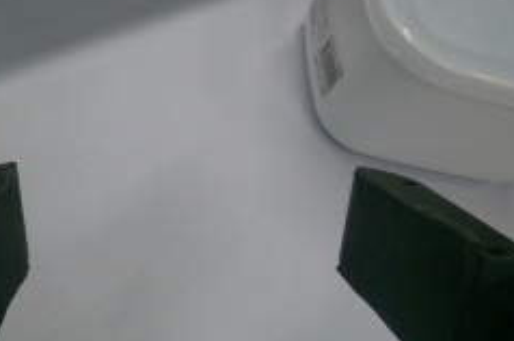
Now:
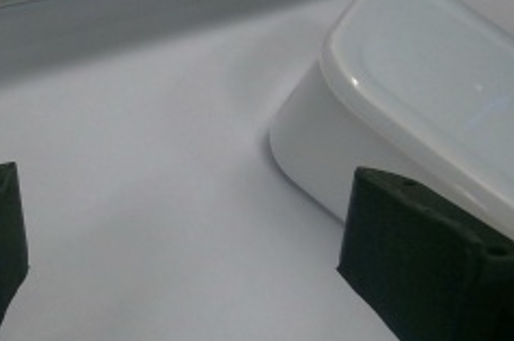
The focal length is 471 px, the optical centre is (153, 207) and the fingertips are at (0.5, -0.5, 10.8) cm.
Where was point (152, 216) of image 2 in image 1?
[166, 204]
